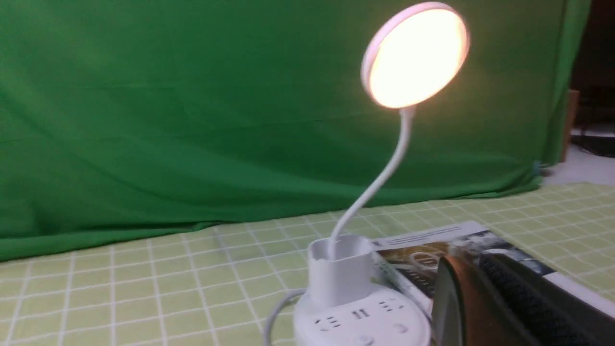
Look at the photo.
Q: Measure how far the point at [340, 158] and the point at [403, 68] are from each other. Use cm.
A: It's about 37.0 centimeters.
Q: Tell which is farther away: the point at [403, 68] or the point at [340, 158].
A: My answer is the point at [340, 158].
Q: What distance separates the point at [241, 61] from the point at [266, 259] (cm)?
A: Approximately 26.9 centimeters.
Q: depth from camera for the point at [333, 101]
Use cm.
A: The depth is 65.5 centimeters.
Q: Report the depth value at the point at [266, 259]. Use cm.
A: It's 58.0 centimeters away.
Q: Distance of the point at [241, 61] from the lens (cm)?
A: Somewhere near 58.9 centimeters.
